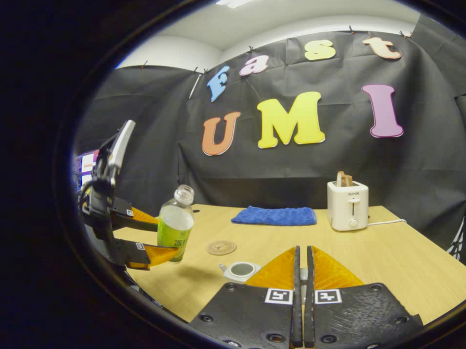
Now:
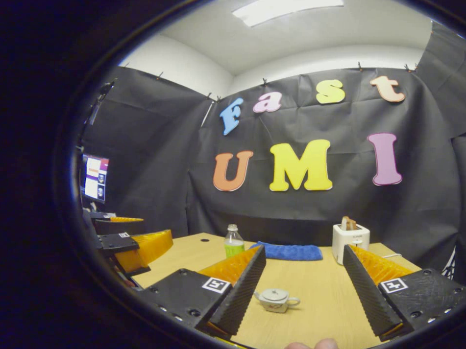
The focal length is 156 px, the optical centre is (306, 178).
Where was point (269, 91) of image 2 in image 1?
[256, 55]
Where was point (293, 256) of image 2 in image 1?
[283, 221]
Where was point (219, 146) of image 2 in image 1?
[206, 113]
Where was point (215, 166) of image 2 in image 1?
[204, 132]
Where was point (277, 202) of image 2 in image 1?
[266, 161]
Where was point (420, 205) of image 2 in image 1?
[425, 163]
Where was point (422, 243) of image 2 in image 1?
[429, 209]
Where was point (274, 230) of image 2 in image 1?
[264, 192]
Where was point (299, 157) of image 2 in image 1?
[287, 110]
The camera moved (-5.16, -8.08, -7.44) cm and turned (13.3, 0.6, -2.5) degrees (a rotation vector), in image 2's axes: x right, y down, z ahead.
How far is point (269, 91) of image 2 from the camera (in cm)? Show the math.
In image 1: (256, 55)
Lens distortion: too large to triangulate
Depth by eye ≈ 116.8 cm
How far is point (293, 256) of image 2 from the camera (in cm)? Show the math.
In image 1: (283, 221)
Lens distortion: too large to triangulate
Depth by eye ≈ 61.9 cm
